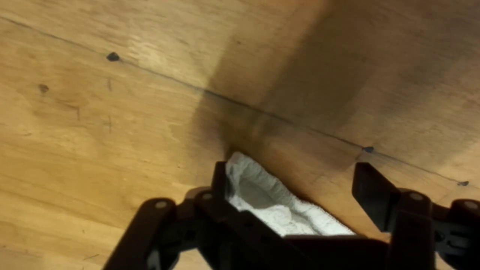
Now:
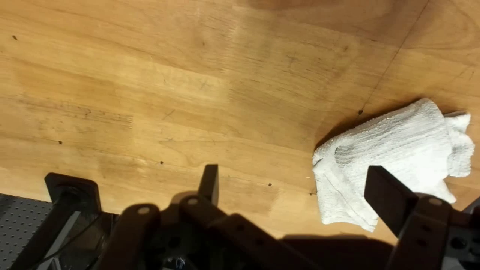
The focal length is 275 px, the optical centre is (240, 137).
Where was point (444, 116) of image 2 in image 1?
out of view
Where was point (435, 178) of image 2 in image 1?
out of view
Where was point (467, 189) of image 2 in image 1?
out of view
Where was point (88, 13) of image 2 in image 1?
out of view
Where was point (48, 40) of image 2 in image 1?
out of view
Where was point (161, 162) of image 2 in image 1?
out of view
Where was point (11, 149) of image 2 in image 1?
out of view
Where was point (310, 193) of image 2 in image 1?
out of view
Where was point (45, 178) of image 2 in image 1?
out of view
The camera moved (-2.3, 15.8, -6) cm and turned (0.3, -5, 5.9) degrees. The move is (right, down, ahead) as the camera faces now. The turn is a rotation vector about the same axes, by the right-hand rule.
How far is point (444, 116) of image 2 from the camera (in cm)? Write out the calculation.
In image 1: out of view, so can't triangulate
Estimated depth ≈ 30.5 cm
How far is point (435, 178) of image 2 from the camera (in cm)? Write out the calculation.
In image 1: out of view, so can't triangulate
Estimated depth ≈ 32.0 cm
